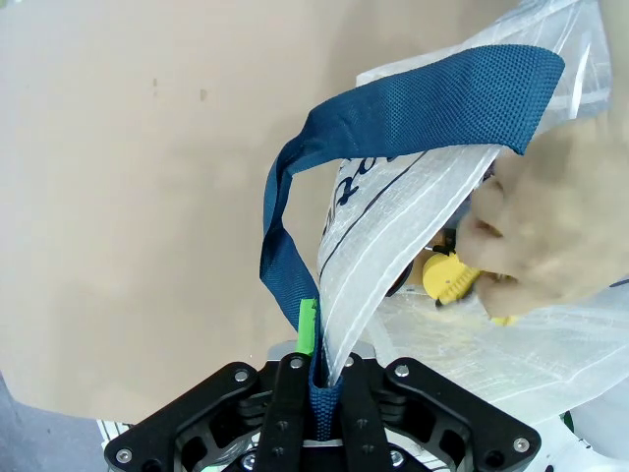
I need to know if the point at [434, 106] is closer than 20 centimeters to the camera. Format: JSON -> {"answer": true}
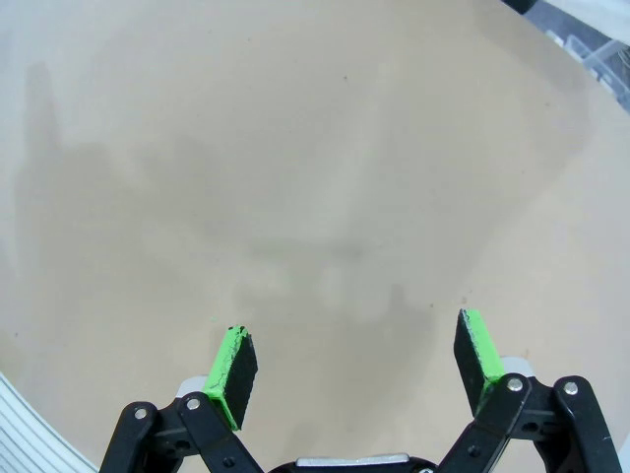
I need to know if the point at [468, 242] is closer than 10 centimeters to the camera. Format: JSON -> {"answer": false}
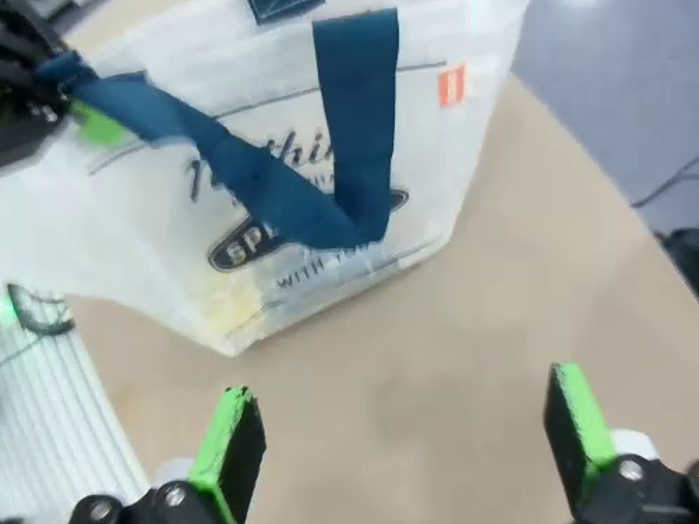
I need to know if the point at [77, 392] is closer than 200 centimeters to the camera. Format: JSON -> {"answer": true}
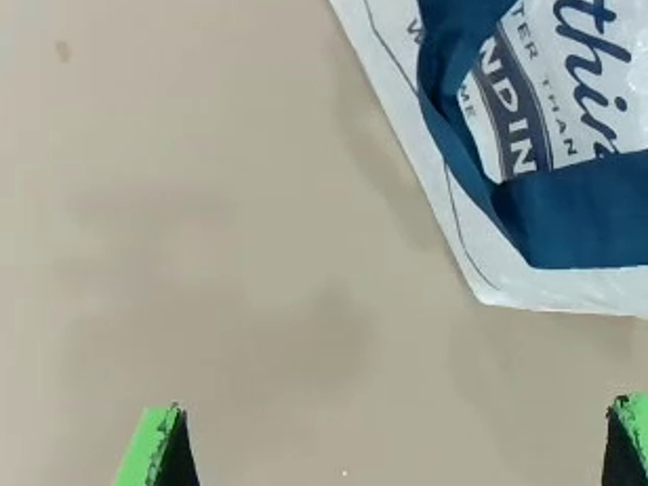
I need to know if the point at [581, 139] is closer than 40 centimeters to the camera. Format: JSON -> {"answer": true}
